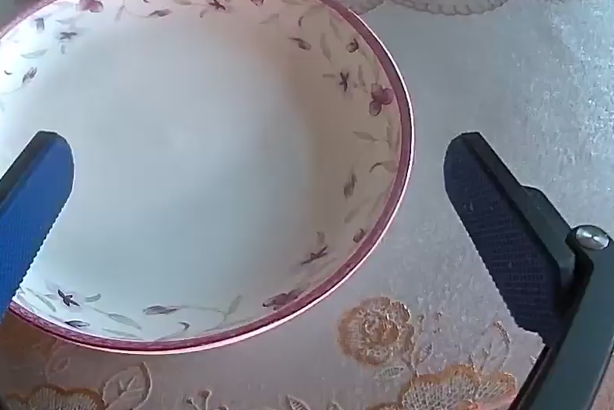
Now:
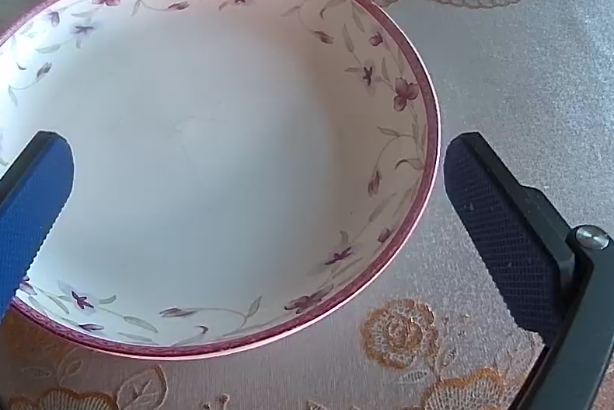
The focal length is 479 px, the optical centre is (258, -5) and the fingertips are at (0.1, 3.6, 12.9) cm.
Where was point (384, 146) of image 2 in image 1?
[359, 149]
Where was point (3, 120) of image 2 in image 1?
out of view
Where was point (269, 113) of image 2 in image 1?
[248, 118]
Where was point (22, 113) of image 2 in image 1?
[9, 118]
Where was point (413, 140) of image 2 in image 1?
[387, 144]
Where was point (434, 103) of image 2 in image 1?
[408, 108]
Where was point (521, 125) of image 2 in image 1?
[494, 131]
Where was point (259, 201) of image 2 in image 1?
[239, 203]
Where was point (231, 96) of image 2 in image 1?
[212, 101]
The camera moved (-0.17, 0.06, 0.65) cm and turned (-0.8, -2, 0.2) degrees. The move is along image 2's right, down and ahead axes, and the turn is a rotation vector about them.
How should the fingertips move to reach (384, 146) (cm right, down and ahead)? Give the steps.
In image 1: (359, 149)
Lens distortion: small
Without the rotation = (359, 149) rotated by (0.8, 2, -0.2) degrees = (377, 142)
Parallax in x = 377 - 384 = -7 px, too small to triangulate
Estimated depth ≈ 17.7 cm
Right of the camera ≈ 4.9 cm
Down from the camera ≈ 5.9 cm
Offset = (right, down, depth) - fingertips = (4.9, 5.9, 17.7) - (0.1, 3.6, 12.9) = (4.8, 2.3, 4.8) cm
Between the fingers? no
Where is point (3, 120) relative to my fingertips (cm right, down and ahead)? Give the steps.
In image 1: out of view, so can't triangulate
Estimated depth ≈ 19.1 cm
Right of the camera ≈ -11.6 cm
Down from the camera ≈ 5.7 cm
Offset = (right, down, depth) - fingertips = (-11.6, 5.7, 19.1) - (0.1, 3.6, 12.9) = (-11.7, 2.1, 6.2) cm
Between the fingers? no
